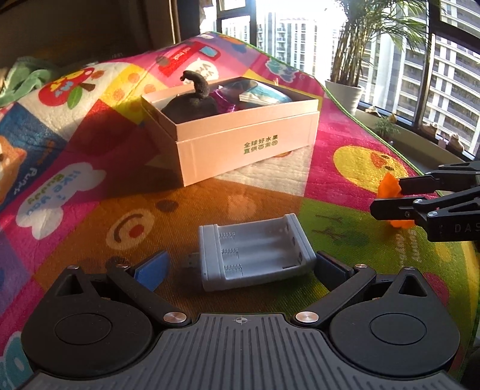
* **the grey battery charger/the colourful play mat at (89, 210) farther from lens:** the colourful play mat
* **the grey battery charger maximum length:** 72 millimetres
